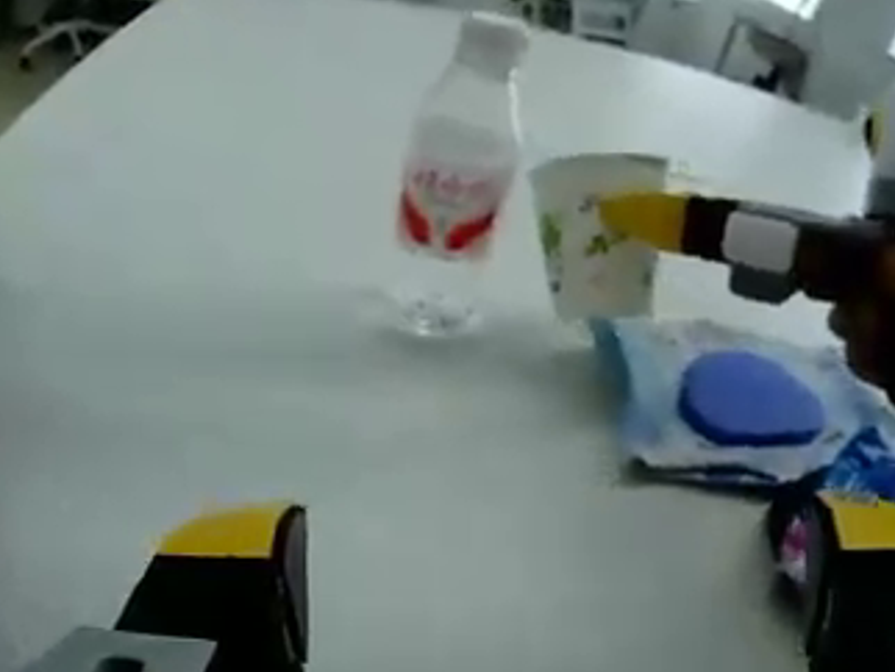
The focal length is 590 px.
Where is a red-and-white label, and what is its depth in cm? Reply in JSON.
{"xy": [451, 206], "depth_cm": 27.9}
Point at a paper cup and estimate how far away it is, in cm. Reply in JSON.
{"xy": [598, 270], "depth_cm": 29.6}
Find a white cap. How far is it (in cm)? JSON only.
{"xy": [493, 40], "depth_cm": 24.8}
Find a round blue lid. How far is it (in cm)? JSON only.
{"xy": [740, 395], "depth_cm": 34.7}
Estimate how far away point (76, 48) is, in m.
2.120
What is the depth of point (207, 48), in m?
0.600
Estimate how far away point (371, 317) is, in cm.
33.0
